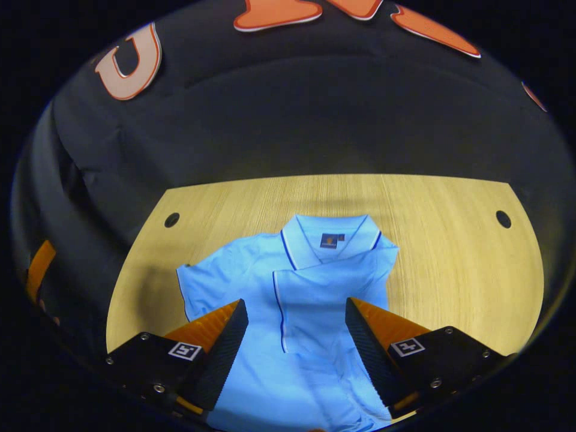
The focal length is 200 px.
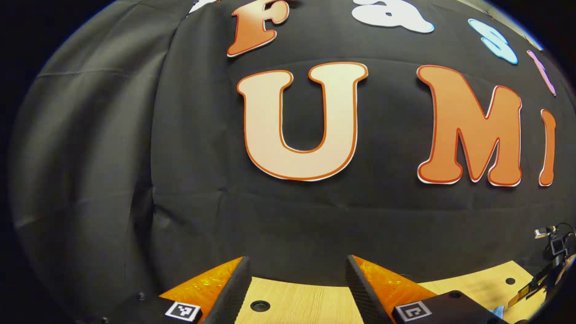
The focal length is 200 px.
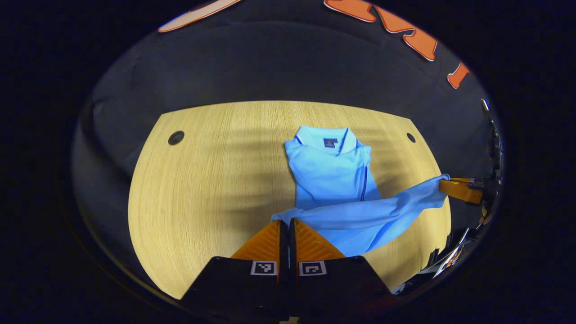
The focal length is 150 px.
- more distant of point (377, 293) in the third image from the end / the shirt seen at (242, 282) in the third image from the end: the shirt seen at (242, 282) in the third image from the end
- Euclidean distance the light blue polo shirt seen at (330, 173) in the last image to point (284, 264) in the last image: 26 cm
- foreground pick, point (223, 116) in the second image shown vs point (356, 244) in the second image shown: point (356, 244) in the second image shown
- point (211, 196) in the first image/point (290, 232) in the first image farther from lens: point (211, 196) in the first image
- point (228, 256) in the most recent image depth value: 20 cm
